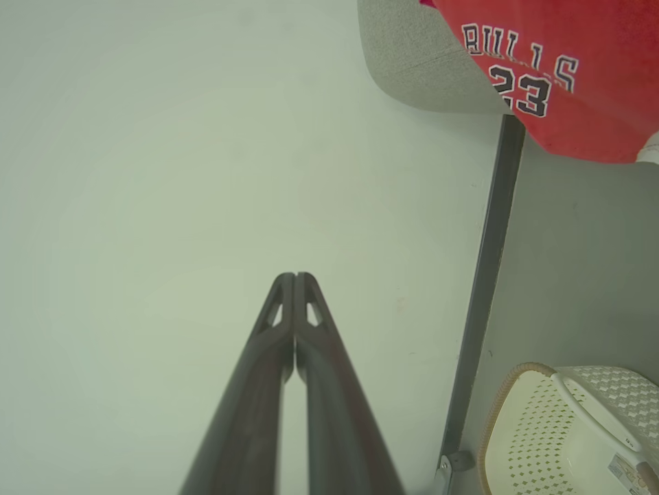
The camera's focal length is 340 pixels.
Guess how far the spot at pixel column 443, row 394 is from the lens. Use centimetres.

Approximately 85.2 cm.

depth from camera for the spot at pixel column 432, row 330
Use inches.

Approximately 30.4 in.

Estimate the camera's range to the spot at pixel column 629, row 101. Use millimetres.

Approximately 157 mm.

